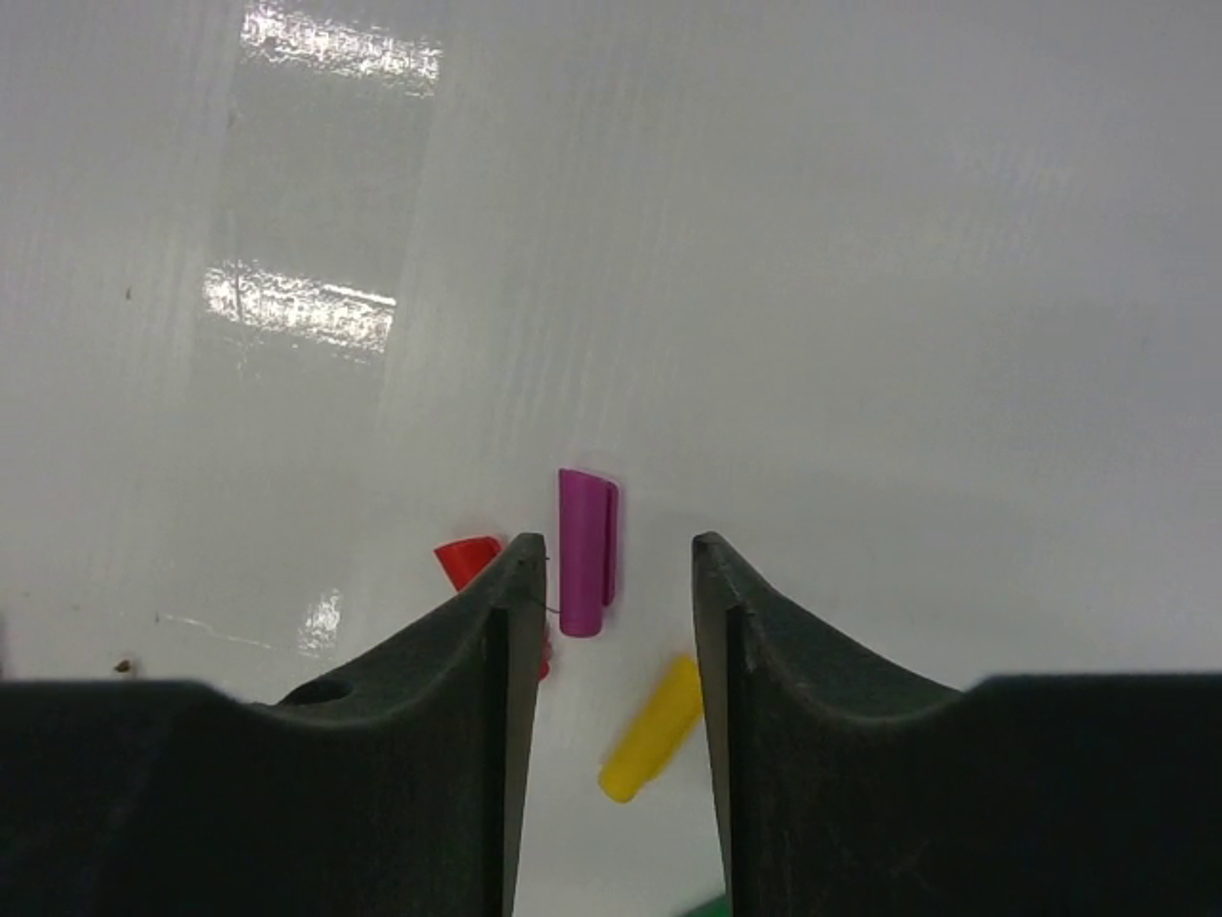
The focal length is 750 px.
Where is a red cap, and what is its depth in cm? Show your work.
Pixel: (468, 554)
Edges: (446, 570), (498, 543)
Span in pixels = sqrt((498 - 446)^2 + (570 - 543)^2) = 59 px
Physical span ≈ 1.4 cm
Distance from the camera = focal length * physical span / span in pixels = 750 * 1.4 / 59 = 17.8 cm
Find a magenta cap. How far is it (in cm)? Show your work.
Pixel: (587, 495)
Edges: (589, 474), (589, 635)
Span in pixels = 635 - 474 = 161 px
Physical span ≈ 4.1 cm
Distance from the camera = focal length * physical span / span in pixels = 750 * 4.1 / 161 = 19.1 cm
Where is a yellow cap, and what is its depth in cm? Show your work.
Pixel: (669, 715)
Edges: (636, 718), (678, 745)
Span in pixels = sqrt((678 - 636)^2 + (745 - 718)^2) = 50 px
Physical span ≈ 1.3 cm
Distance from the camera = focal length * physical span / span in pixels = 750 * 1.3 / 50 = 19.5 cm
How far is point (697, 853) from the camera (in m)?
0.20
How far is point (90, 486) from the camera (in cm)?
19.1
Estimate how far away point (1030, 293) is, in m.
0.18
